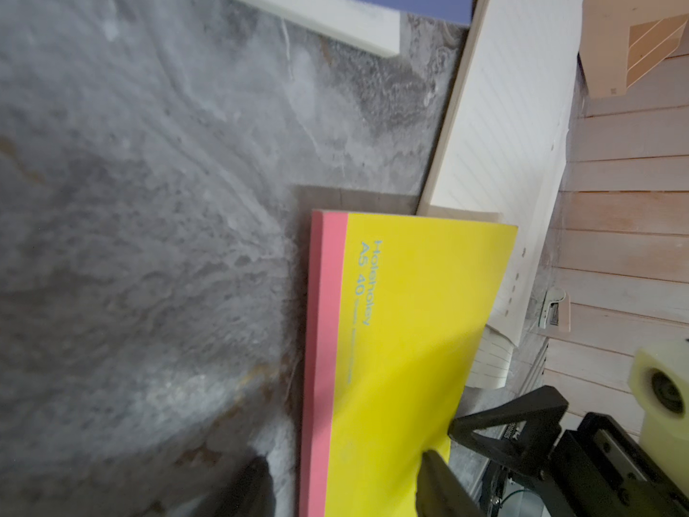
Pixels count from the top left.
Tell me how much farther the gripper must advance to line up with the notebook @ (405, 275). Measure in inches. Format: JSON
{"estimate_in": 2.0}

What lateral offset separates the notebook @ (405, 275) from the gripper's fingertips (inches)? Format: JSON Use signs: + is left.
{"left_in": -0.9}

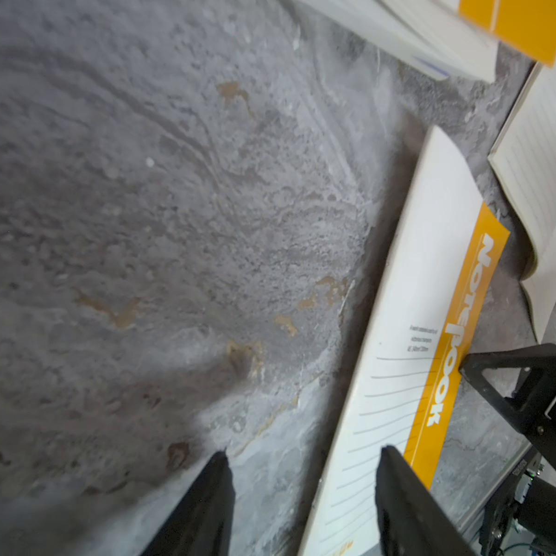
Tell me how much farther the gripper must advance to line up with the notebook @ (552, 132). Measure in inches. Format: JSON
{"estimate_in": 7.0}

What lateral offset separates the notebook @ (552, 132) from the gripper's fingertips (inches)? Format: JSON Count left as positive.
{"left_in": -6.8}

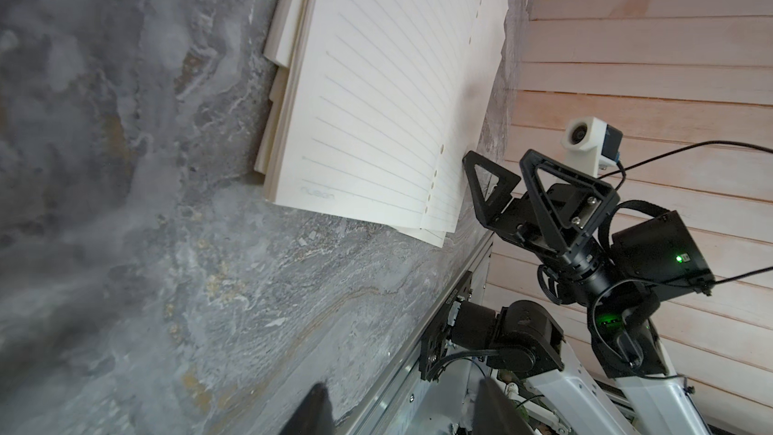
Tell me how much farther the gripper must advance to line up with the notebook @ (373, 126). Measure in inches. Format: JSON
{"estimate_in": 4.2}

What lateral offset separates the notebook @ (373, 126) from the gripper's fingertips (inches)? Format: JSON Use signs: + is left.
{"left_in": 0.6}

